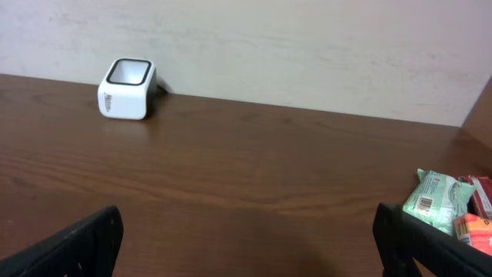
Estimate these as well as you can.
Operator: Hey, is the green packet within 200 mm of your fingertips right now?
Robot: No
